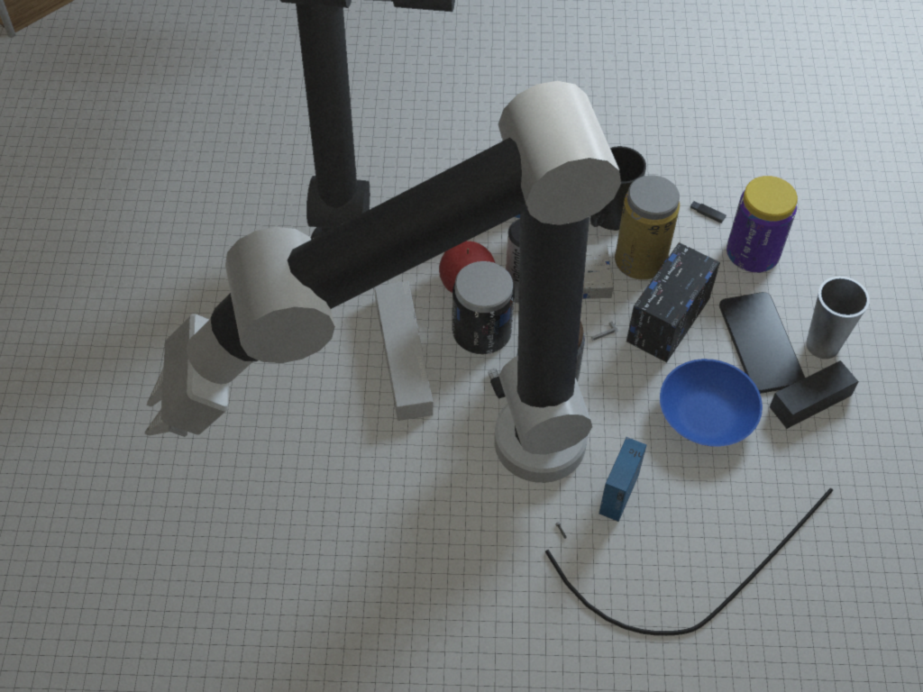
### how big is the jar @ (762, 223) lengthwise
Estimated 0.14 meters.

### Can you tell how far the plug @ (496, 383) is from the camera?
Around 1.76 meters.

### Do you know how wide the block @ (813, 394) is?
Something like 0.05 meters.

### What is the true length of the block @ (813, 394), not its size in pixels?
It measures roughly 0.12 meters.

